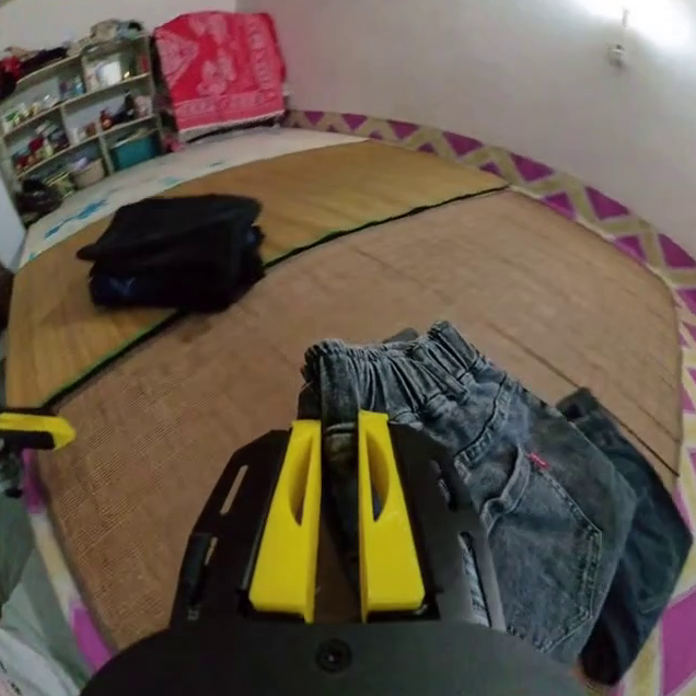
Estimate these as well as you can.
the point at (x=451, y=294) depth: 23.7 inches
deeper of the point at (x=581, y=321) and the point at (x=508, y=360): The point at (x=581, y=321)
range to the point at (x=148, y=258): 19.4 inches
dist the point at (x=148, y=258) to the point at (x=70, y=509): 17.0 inches
